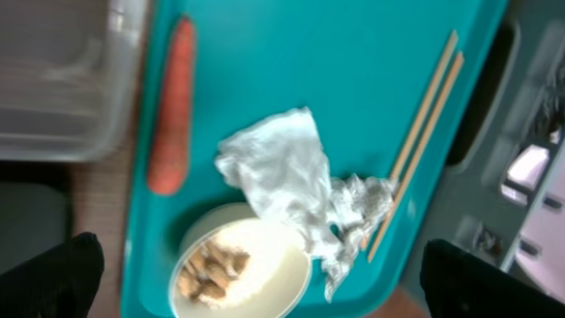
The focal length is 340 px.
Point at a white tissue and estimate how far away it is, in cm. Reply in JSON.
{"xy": [272, 162], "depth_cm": 25.6}
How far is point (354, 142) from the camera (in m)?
0.321
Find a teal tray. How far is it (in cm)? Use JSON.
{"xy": [325, 19], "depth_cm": 27.2}
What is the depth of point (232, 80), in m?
0.263
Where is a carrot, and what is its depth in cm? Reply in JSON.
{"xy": [169, 159], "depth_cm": 23.9}
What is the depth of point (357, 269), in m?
0.383
